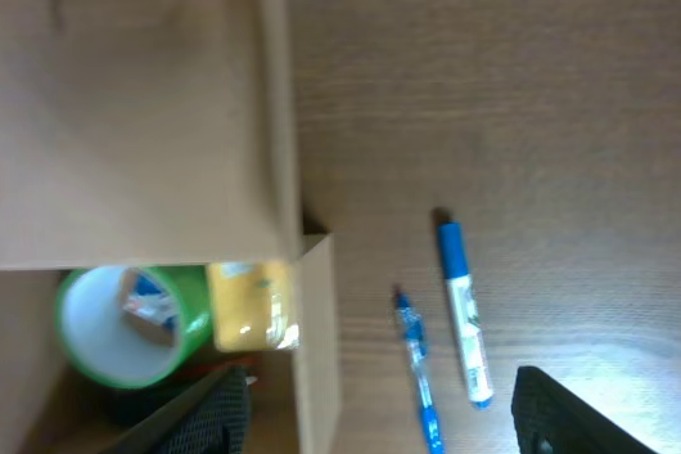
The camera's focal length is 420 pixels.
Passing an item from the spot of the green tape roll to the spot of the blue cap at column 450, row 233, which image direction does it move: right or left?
right

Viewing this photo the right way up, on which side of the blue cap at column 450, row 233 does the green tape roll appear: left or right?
left

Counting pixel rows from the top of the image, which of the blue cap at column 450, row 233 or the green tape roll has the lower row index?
the blue cap

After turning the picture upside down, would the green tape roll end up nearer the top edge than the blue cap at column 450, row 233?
yes

